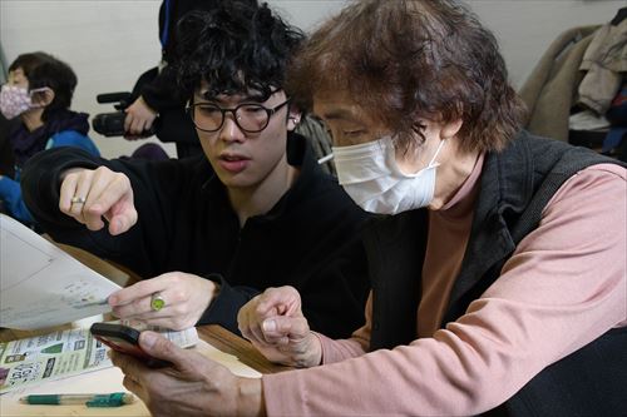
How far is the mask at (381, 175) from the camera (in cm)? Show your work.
Edge pixels: (334, 165), (437, 165)
Physical span ~ 12.0 cm
Span in pixels = 437 - 334 = 103 px
Focal length ~ 780 px
Distance from the camera = focal length * physical span / span in pixels = 780 * 12.0 / 103 = 90.9 cm
